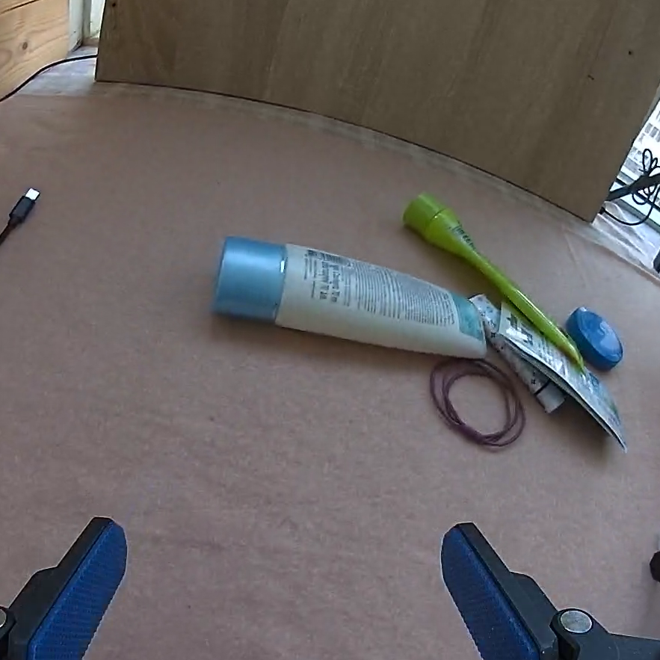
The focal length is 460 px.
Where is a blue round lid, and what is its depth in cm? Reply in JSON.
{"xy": [594, 337], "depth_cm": 26.1}
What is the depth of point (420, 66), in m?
0.33
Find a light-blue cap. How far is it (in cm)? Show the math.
Location: (250, 279)
Edges: (217, 273), (282, 283)
Size in pixels = √((282 − 217)² + (283 − 273)²) = 66 px
True size ≈ 2.9 cm
Distance = focal length × true size ÷ size in pixels = 460 × 2.9 ÷ 66 = 20.2 cm
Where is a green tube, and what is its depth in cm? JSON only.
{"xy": [488, 268], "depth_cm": 25.3}
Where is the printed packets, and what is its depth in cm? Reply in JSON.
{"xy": [559, 365], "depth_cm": 22.2}
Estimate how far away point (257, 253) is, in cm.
20.1
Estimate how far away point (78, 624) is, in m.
0.08
